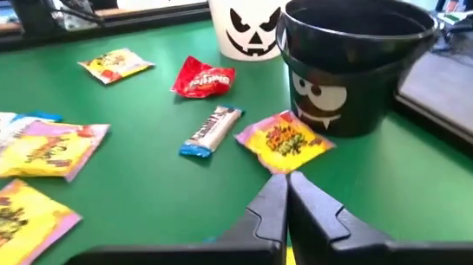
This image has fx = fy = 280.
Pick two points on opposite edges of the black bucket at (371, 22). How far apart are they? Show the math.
Physical size ≈ 12.8 cm
Edges: (286, 31), (436, 36)
Apparent size = √((436 - 286)² + (36 - 31)²) = 150 px
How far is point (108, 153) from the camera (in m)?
0.280
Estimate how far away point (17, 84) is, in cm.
38.1
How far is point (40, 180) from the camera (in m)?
0.251
